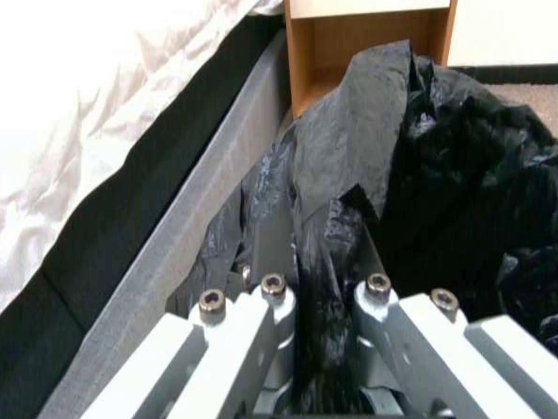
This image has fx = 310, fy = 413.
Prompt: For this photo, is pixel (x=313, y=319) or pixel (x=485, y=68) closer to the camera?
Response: pixel (x=313, y=319)

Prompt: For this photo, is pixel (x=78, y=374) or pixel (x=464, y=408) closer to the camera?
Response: pixel (x=464, y=408)

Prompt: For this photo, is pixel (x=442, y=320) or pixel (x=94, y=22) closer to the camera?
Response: pixel (x=442, y=320)

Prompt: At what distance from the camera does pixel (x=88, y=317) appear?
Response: 36.9 cm

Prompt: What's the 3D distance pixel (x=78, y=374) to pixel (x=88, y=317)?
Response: 5.0 cm

